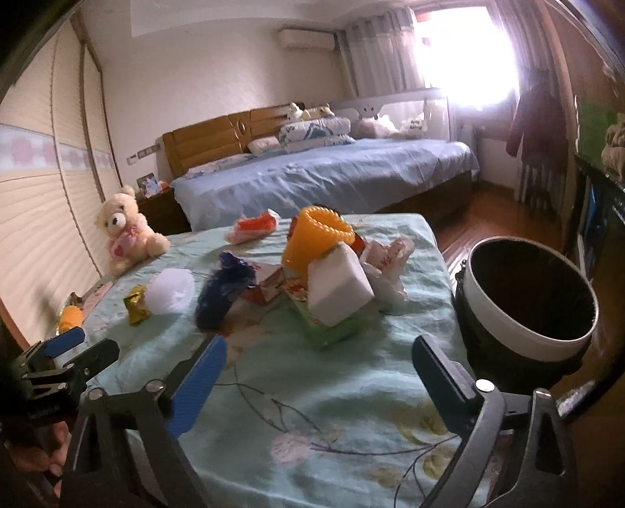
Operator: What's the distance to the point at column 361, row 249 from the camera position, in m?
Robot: 0.283 meters from the camera.
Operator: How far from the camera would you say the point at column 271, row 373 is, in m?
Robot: Estimated at 0.205 meters.
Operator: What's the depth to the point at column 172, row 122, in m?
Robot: It's about 1.838 meters away.
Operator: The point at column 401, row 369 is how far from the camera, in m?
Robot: Roughly 0.186 meters.
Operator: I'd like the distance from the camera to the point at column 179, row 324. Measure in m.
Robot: Maybe 0.283 meters.
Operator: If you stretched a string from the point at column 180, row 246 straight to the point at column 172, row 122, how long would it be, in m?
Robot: The distance is about 2.291 meters.
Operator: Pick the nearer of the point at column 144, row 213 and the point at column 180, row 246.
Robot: I'd say the point at column 180, row 246.
